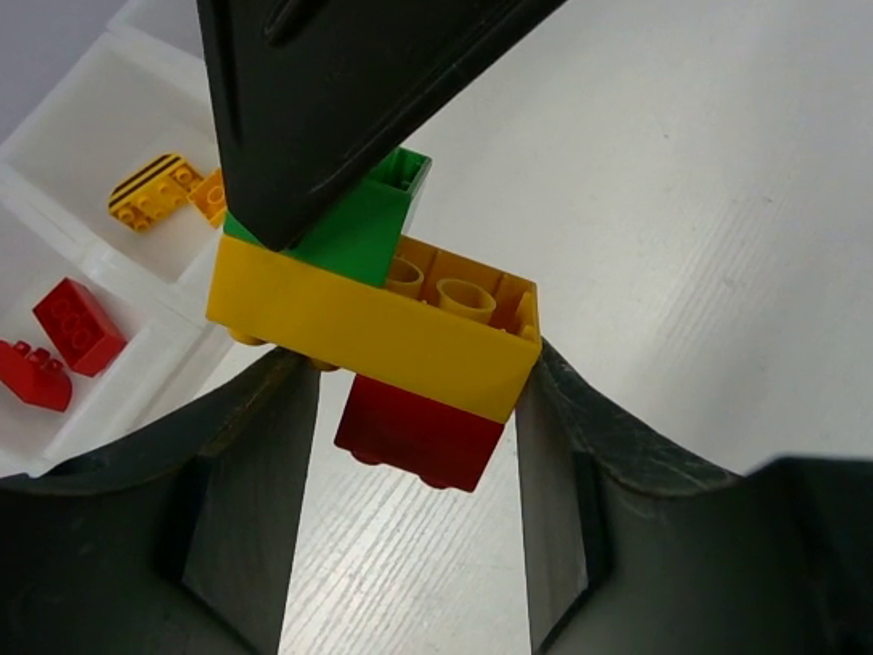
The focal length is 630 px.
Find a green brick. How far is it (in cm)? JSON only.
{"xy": [352, 241], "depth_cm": 11.2}
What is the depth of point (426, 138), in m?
0.41
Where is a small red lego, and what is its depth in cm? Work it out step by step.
Pixel: (392, 426)
Edge pixels: (344, 413), (487, 462)
Apparent span = √((487 - 344)² + (462 - 413)²) = 151 px
Real span ≈ 3.1 cm
Distance = focal length · real span / apparent span = 630 · 3.1 / 151 = 12.9 cm
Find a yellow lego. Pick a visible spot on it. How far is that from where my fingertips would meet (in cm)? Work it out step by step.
Where the fingertips would meet: at (410, 350), depth ≈ 14.9 cm
Yellow lego: at (395, 337), depth ≈ 11.7 cm
Ahead = object depth - fingertip depth = 11.7 - 14.9 = -3.2 cm
Right of the fingertips ≈ -0.2 cm
Down from the fingertips ≈ -0.6 cm
Distance = √(ahead² + right² + down²) = √((-3.2)² + (-0.2)² + (-0.6)²) = 3.3 cm
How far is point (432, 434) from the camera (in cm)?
12.7
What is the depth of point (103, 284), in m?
0.34
